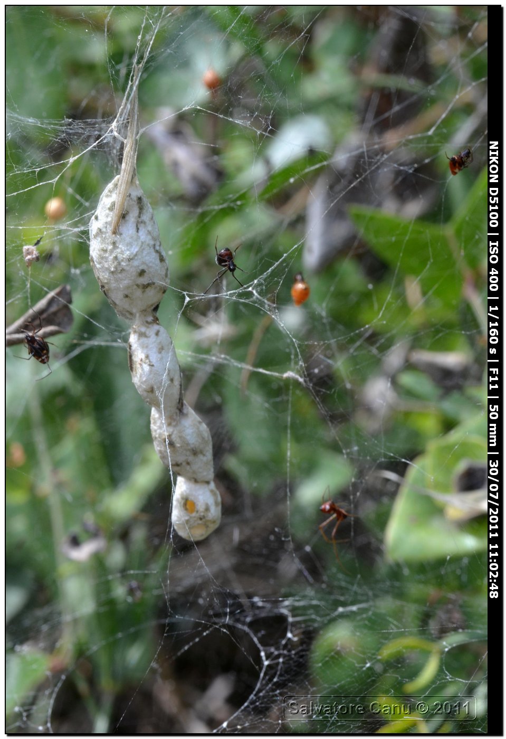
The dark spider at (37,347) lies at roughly 10 cm from the camera.
